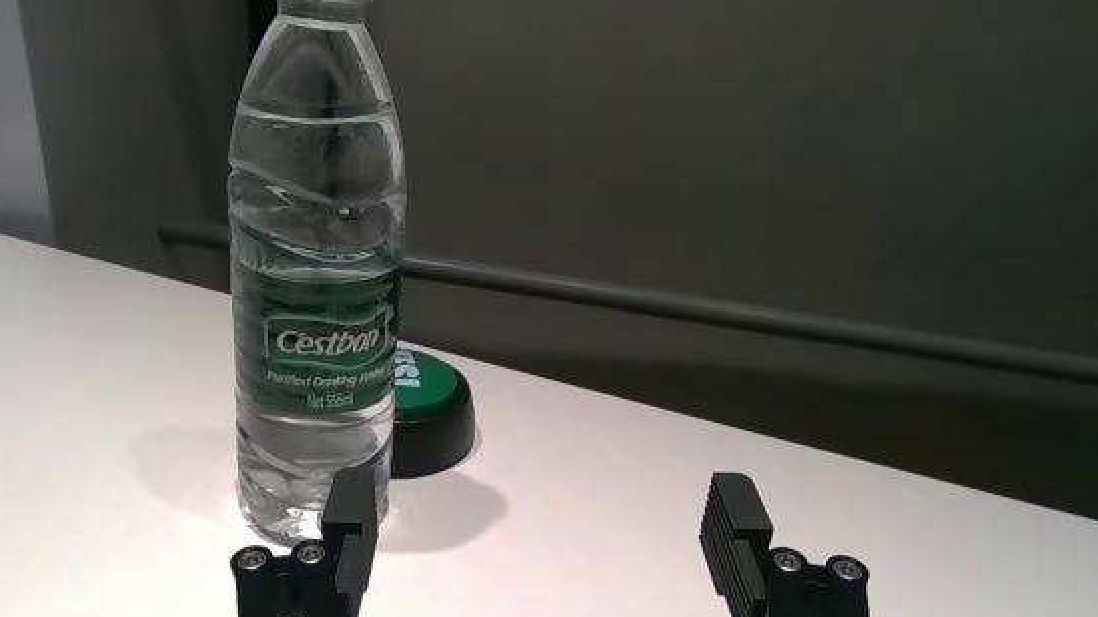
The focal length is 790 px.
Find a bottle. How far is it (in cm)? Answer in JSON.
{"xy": [317, 157], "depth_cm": 25.1}
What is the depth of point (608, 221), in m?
0.900
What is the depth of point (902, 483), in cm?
43.0
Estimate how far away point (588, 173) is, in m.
0.878
